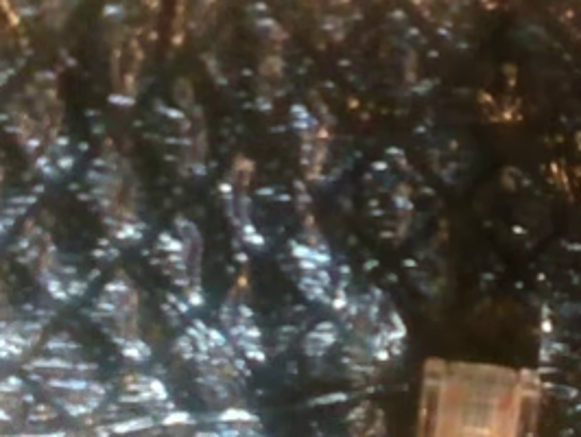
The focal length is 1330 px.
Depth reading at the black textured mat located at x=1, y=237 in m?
0.131 m
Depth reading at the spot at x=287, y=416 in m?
0.136 m
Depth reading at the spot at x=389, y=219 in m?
0.127 m
